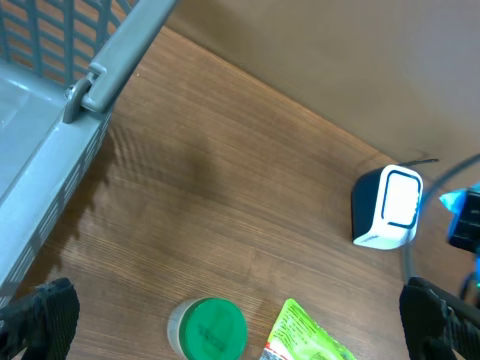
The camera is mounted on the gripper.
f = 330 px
Query: If a cloth is pulled across the picture starting from the left edge, which gets covered first: the green round lid @ column 214, row 334 or the green packet @ column 298, row 341?
Result: the green round lid
Query: To tow the green round lid @ column 214, row 334 over to the green packet @ column 298, row 341, which way should the robot drag it, right or left?
Result: right
